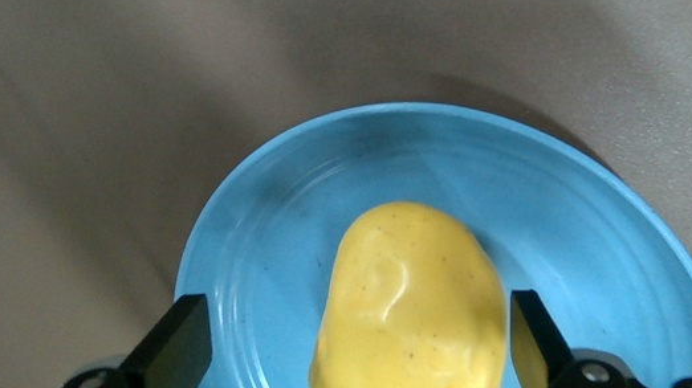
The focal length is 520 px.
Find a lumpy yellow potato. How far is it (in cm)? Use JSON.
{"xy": [407, 326], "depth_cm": 13.9}
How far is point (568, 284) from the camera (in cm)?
17.2
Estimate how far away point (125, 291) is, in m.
0.23
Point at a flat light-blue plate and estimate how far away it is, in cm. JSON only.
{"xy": [603, 217], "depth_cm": 16.1}
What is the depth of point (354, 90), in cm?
18.9
